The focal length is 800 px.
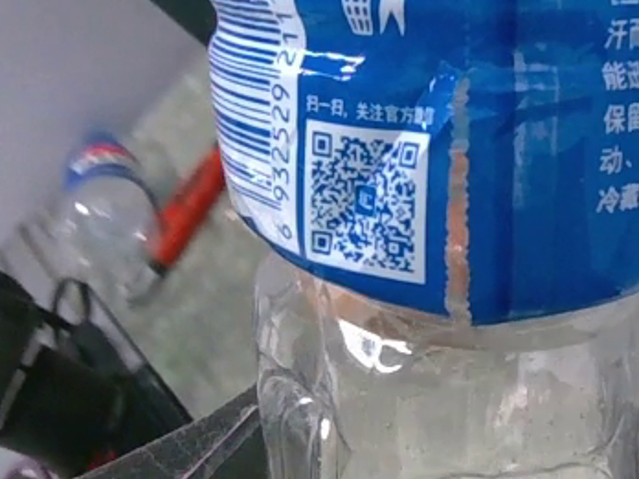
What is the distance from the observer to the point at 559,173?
70 mm

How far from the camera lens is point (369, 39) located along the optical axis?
0.230 feet

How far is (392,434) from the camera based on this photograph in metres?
0.093

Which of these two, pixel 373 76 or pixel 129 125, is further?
pixel 129 125

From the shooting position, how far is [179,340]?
0.553 m

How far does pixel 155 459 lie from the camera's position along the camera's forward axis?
0.328 feet

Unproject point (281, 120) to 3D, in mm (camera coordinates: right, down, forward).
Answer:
(-3, -11, 77)

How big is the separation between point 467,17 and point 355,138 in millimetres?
15

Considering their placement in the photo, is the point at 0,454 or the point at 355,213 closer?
the point at 355,213

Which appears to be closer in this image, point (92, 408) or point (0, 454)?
point (92, 408)

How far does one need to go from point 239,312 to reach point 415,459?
440mm

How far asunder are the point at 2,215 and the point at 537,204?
2.492 feet

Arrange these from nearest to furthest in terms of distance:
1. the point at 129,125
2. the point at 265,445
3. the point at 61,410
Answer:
the point at 265,445 → the point at 61,410 → the point at 129,125

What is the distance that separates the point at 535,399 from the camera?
8.8 centimetres

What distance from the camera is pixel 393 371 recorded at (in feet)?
0.292

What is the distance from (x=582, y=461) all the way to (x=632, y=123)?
1.70 inches

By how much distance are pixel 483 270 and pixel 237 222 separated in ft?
1.693

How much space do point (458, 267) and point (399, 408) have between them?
2.5 centimetres

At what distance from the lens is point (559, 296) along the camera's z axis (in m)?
0.073

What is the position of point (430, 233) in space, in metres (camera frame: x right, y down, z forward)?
(0.010, -0.001, 0.073)

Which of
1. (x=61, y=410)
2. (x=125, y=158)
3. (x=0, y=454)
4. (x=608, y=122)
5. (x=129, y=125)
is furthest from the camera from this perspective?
(x=129, y=125)

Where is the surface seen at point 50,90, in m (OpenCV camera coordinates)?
(-0.221, -0.125, 0.748)

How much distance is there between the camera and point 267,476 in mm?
113
